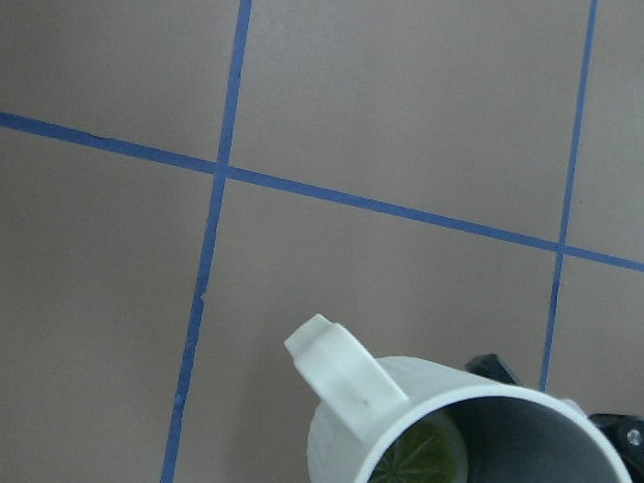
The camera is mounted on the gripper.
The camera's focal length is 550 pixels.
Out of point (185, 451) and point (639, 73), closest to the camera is point (185, 451).
